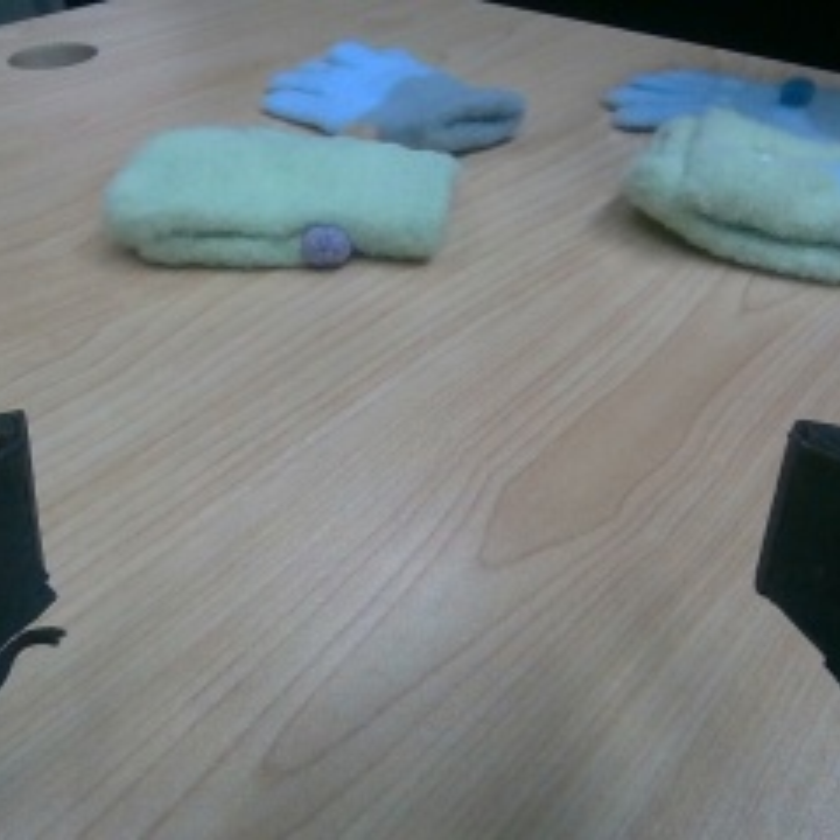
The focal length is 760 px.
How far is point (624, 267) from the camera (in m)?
0.242
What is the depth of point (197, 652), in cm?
14.1
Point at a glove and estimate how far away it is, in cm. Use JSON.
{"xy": [362, 92], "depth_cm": 33.9}
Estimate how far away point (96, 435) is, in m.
0.187
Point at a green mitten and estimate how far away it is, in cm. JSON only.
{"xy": [229, 197], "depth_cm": 23.8}
